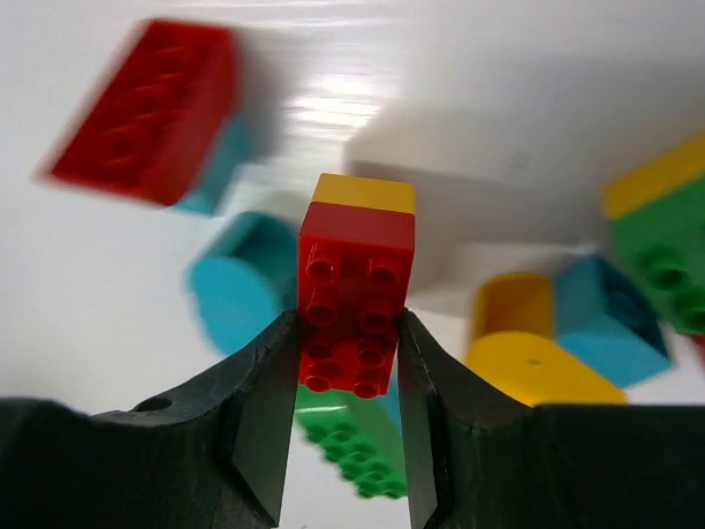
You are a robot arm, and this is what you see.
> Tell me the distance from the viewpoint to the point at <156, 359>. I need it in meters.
0.284 meters
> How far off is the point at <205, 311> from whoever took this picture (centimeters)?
18.4 centimeters
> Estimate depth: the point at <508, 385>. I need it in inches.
6.2 inches
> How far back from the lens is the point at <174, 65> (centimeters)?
13.9 centimeters
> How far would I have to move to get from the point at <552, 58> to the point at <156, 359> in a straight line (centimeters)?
26.7 centimeters
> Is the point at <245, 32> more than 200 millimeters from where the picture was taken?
nope
